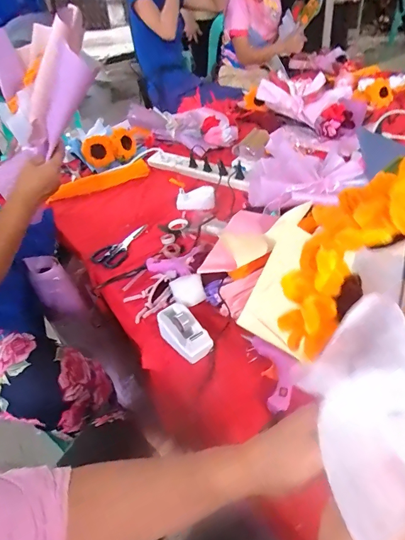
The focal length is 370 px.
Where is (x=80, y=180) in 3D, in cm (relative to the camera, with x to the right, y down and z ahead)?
(-35.3, -25.7, 107.2)

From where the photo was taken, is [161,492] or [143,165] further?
[143,165]

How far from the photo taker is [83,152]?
1.181 m

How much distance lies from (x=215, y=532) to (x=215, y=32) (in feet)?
8.228

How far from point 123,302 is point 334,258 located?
0.520 metres

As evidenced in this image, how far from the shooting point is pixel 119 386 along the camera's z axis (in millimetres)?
997

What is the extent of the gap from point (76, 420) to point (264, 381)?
1.137ft

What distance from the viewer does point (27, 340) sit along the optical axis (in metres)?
0.684

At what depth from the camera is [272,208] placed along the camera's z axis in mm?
848

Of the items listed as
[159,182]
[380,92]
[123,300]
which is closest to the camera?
[123,300]

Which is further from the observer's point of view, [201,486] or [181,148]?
[181,148]

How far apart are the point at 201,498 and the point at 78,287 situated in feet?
1.955

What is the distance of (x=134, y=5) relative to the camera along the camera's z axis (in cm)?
161.4

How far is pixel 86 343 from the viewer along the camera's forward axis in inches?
36.44

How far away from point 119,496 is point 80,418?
37.7 cm

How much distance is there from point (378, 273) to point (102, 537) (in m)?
0.329

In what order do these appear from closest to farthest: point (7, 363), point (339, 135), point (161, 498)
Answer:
1. point (161, 498)
2. point (7, 363)
3. point (339, 135)

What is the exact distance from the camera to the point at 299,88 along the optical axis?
4.462 feet

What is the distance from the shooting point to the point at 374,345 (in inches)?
9.99

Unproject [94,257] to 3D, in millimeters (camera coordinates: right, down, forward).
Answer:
(-242, -29, 829)

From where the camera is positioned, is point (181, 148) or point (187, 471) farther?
point (181, 148)

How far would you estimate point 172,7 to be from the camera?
1.584m

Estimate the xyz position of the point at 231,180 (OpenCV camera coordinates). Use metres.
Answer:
(0.080, -0.243, 1.015)
